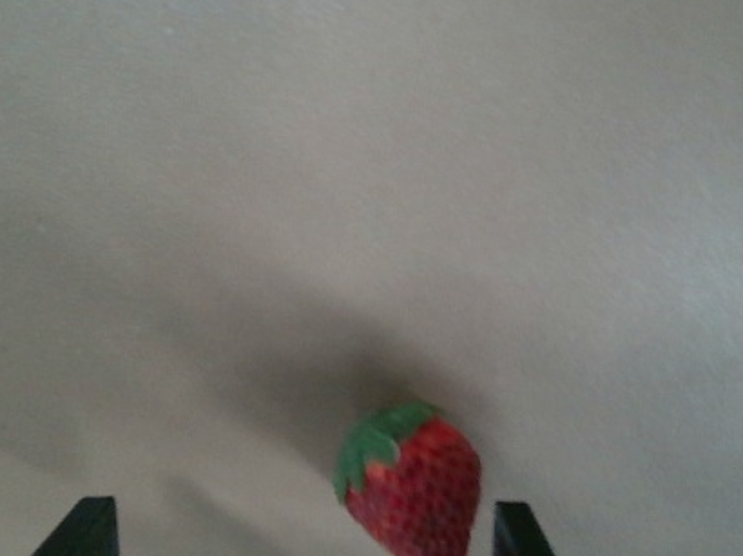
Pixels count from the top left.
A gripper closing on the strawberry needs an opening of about 34 millimeters.
